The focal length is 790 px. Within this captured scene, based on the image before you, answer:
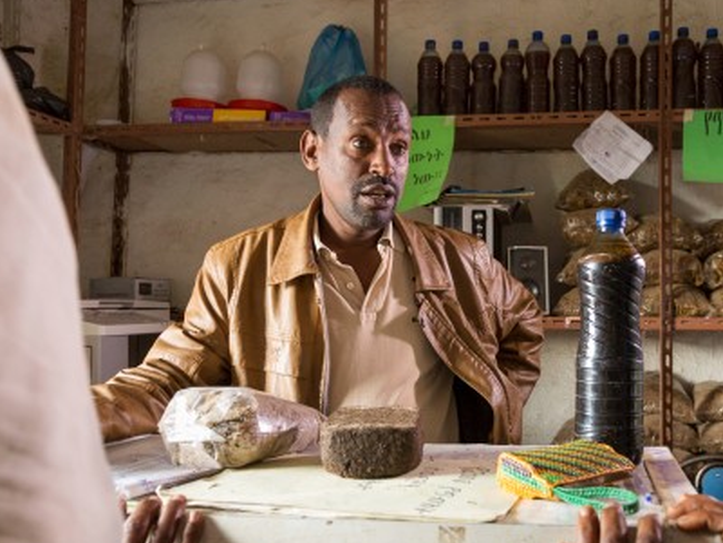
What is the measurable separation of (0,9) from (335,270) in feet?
5.75

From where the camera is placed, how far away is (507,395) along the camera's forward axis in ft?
4.95

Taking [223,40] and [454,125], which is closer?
[454,125]

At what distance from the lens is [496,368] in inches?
59.4

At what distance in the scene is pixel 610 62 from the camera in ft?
7.52

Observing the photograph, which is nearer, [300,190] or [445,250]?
[445,250]

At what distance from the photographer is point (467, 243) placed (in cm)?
173

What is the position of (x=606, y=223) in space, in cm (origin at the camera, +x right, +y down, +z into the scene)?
(30, -6, 95)

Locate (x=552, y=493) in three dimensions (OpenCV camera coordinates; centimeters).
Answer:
(18, 21, 72)

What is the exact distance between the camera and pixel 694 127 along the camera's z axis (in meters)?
2.03

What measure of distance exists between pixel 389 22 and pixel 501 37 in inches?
15.7

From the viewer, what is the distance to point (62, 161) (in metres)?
2.74

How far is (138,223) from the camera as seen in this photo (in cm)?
293

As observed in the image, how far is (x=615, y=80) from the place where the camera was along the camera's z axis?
225cm

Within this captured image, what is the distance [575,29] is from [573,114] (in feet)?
1.69

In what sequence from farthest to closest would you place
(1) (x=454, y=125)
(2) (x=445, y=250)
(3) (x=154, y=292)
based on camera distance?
(3) (x=154, y=292) > (1) (x=454, y=125) > (2) (x=445, y=250)

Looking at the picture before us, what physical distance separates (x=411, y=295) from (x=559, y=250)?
104cm

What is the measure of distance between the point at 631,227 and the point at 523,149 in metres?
0.49

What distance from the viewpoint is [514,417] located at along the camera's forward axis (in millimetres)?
1530

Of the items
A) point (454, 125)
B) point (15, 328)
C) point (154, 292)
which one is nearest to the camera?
point (15, 328)

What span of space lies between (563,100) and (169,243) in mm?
1473

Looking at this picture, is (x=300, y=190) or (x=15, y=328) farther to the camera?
(x=300, y=190)

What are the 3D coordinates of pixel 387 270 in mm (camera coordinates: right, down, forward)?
(55, -2, 1598)
